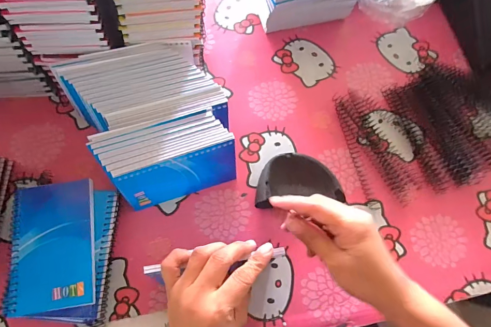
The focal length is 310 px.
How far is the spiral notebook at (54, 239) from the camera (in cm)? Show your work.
Edge pixels: (47, 184), (46, 313)
True span ≈ 13.5 cm
Span in pixels = sqrt((47 - 46)^2 + (313 - 184)^2) = 129 px
Distance = focal length * true span / span in pixels = 310 * 13.5 / 129 = 32.4 cm
